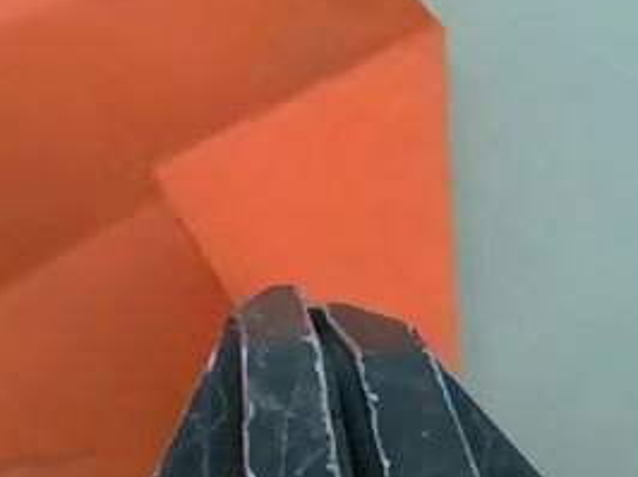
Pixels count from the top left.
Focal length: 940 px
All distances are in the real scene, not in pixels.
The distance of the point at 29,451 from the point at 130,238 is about thirty millimetres.
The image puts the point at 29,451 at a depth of one hundred five millimetres.
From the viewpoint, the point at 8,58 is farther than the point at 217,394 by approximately fifty-six millimetres.
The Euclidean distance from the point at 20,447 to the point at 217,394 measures forty-one millimetres.
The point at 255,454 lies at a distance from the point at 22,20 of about ninety-two millimetres.
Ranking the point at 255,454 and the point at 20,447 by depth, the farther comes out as the point at 20,447.
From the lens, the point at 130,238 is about one hundred twenty millimetres away.
